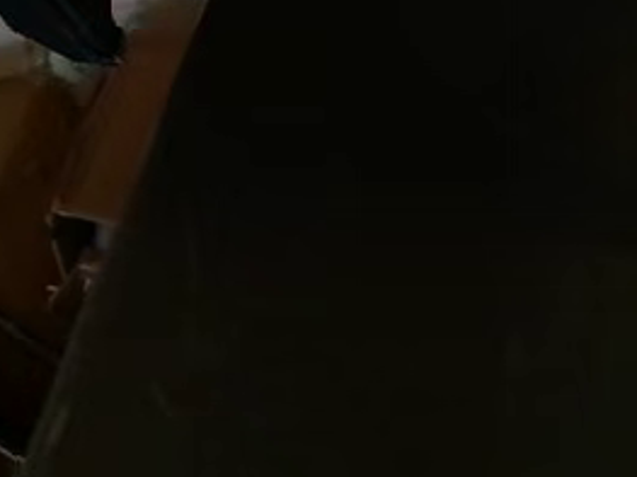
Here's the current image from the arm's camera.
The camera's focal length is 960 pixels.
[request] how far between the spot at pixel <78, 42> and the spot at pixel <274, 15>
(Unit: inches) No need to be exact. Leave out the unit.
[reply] 1
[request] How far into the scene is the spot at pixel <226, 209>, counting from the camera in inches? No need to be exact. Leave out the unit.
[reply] 3
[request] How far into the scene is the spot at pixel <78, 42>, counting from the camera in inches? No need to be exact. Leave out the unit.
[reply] 4
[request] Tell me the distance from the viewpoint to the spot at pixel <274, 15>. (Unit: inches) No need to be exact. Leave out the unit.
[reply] 3
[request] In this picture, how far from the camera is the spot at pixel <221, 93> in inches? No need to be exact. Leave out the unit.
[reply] 3
